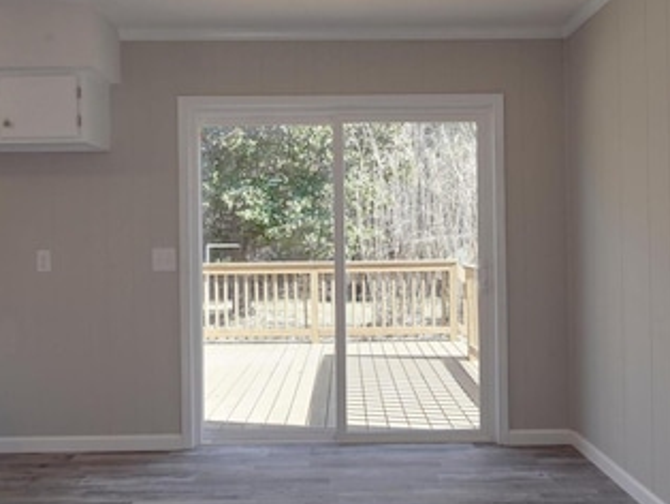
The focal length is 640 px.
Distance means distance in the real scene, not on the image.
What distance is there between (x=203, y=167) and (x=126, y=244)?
2.10 ft

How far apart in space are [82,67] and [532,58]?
8.31 feet

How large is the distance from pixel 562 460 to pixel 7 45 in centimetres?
368

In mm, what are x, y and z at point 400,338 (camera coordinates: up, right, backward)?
(-517, 395, -3841)

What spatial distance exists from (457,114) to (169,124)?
67.0 inches

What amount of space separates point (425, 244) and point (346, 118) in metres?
0.89

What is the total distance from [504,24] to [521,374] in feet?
6.70

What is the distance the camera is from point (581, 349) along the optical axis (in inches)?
142

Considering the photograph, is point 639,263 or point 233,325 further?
point 233,325

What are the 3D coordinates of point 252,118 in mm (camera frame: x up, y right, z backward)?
(799, -488, -3774)

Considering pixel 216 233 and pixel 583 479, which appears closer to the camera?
pixel 583 479

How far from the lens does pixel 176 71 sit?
12.2 ft

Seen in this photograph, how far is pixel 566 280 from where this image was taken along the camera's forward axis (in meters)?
3.75

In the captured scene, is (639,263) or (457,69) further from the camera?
(457,69)

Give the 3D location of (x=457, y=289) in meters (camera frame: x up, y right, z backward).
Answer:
(-0.22, 0.75, -3.85)

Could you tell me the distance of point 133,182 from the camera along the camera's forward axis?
146 inches

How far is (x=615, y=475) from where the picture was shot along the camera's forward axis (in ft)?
10.3

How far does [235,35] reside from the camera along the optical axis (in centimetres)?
368

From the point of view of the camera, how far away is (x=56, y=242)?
146 inches

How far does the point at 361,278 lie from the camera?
380 centimetres

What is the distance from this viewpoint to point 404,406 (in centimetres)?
393
